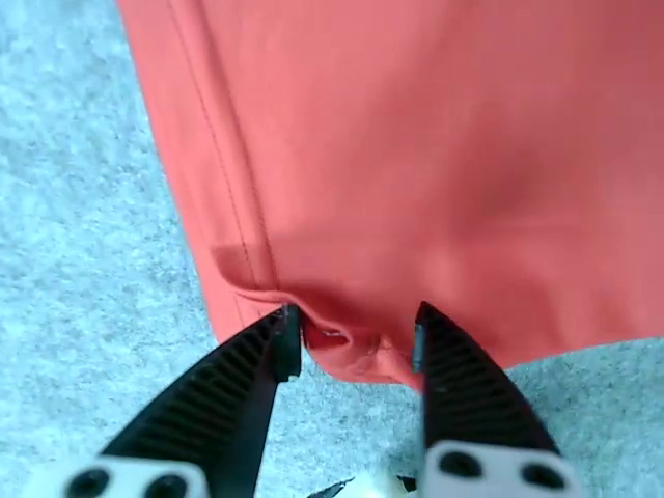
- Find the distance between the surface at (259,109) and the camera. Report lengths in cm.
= 13.1
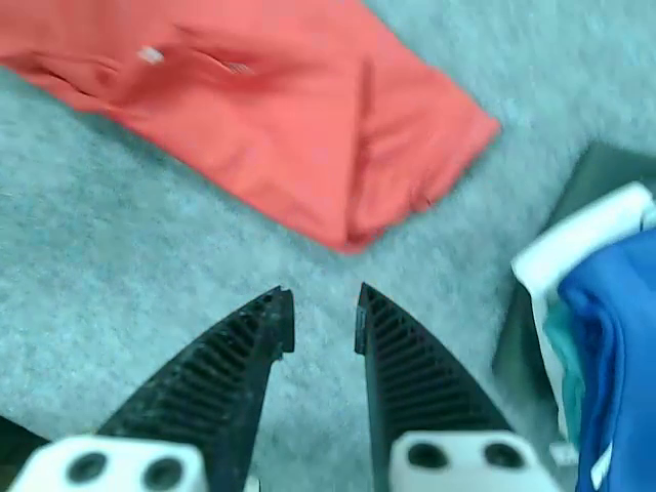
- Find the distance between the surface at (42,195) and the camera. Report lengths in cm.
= 25.2
